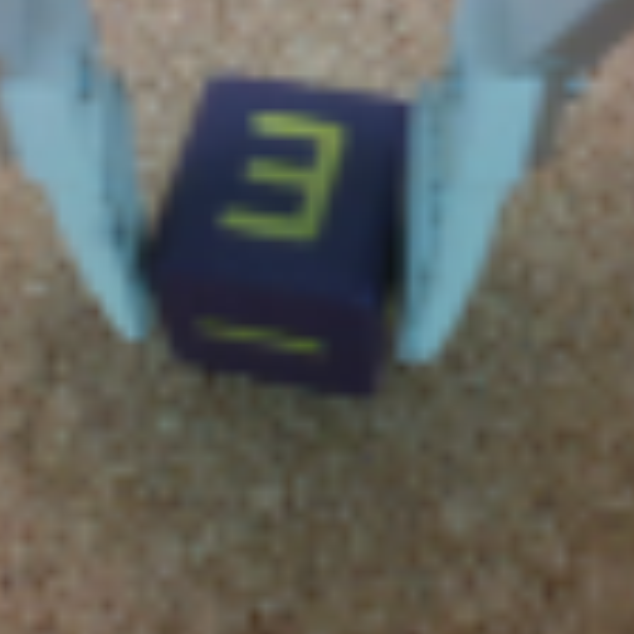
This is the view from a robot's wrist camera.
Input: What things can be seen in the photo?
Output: A dark purple block with yellow-green markings, two light blue gripper fingers and a speckled brown surface are in view.
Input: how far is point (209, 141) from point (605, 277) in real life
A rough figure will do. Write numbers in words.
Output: three inches
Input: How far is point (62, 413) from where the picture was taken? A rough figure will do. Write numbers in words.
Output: eight inches
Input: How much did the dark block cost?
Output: The photo can't show what the block cost, so I can't tell.
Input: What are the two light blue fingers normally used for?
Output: Gripping and holding objects.
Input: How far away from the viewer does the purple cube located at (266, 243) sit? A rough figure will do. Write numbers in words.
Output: seven inches
